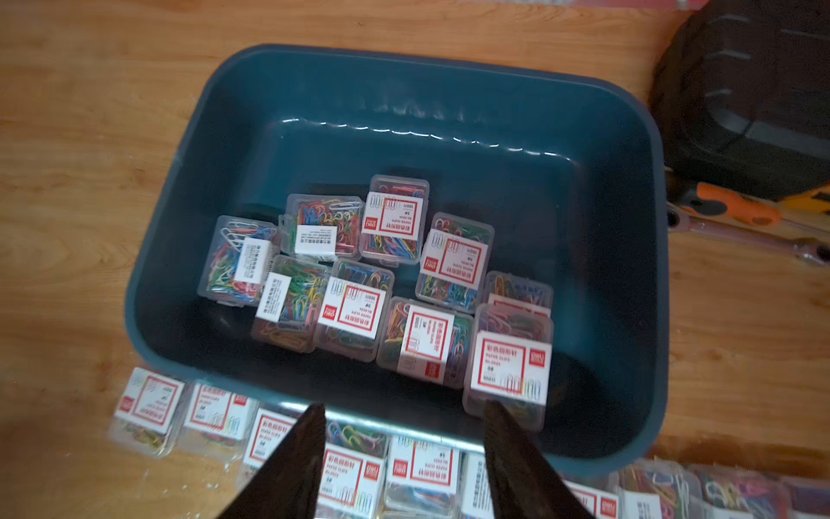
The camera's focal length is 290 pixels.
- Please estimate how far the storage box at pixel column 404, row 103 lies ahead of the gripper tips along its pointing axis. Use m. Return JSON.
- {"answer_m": 0.230}
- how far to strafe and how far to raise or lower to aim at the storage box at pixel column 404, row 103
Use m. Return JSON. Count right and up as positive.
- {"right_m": -0.004, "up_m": 0.083}
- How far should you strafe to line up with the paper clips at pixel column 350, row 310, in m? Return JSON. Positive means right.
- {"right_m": -0.046}
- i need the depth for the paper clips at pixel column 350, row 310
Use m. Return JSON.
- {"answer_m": 0.230}
